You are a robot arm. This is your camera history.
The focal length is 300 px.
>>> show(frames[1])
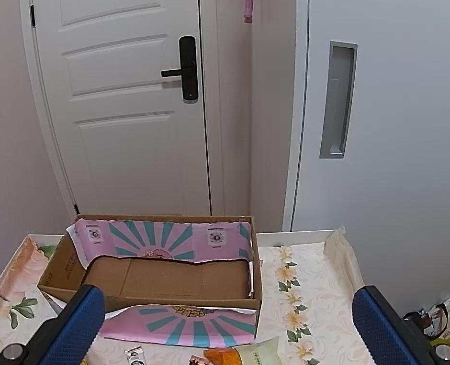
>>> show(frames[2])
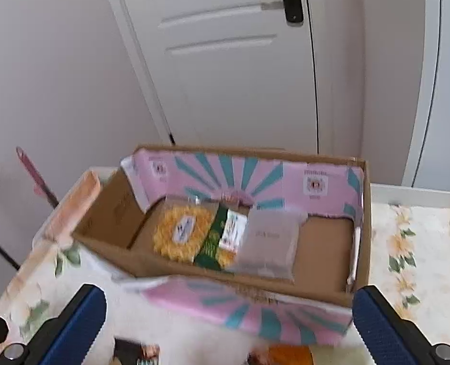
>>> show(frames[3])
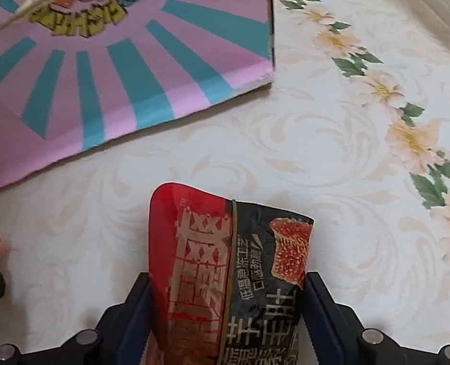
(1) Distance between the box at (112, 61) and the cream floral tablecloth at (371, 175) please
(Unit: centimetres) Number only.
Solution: 14.3
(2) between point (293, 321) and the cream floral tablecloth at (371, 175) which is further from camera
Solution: cream floral tablecloth at (371, 175)
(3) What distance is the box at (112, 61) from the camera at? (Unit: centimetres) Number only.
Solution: 13.0
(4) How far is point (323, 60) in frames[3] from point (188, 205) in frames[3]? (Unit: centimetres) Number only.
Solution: 14.5
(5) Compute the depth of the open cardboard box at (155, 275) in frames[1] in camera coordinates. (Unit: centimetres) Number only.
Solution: 48.4
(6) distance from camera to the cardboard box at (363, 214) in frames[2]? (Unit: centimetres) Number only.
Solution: 25.0
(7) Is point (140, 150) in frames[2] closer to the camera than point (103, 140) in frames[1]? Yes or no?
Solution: yes
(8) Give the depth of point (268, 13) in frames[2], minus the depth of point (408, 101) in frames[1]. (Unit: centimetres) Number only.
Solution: 52.6
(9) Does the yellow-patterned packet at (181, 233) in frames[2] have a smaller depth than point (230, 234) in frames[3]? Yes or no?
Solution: no
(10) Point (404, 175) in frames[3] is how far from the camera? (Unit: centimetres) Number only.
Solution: 13.5
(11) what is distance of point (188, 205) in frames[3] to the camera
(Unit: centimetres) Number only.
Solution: 10.9
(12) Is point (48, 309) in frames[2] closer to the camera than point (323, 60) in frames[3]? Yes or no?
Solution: no
